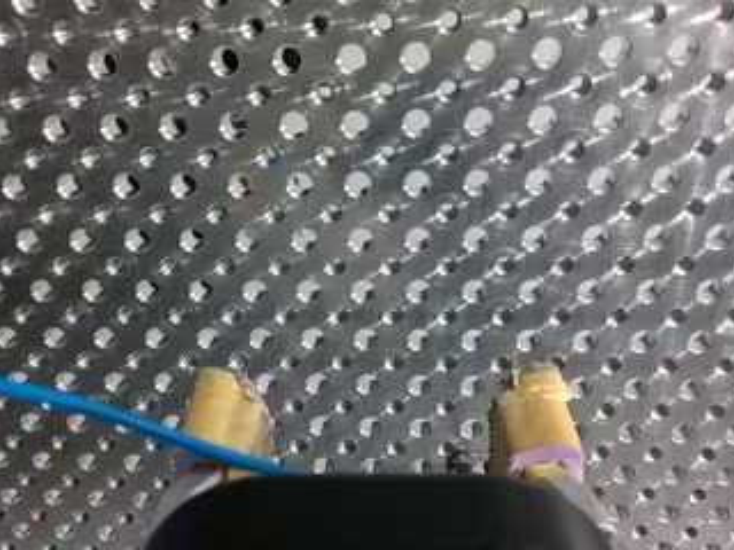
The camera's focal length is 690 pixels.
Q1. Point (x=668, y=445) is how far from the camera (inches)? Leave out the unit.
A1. 10.4

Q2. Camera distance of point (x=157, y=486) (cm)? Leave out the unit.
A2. 29.3

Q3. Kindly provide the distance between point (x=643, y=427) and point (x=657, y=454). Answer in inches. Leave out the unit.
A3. 0.6

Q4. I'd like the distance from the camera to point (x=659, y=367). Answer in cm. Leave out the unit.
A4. 25.1

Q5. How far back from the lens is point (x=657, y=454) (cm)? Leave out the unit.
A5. 26.7

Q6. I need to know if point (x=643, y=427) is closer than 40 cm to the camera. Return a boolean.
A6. True

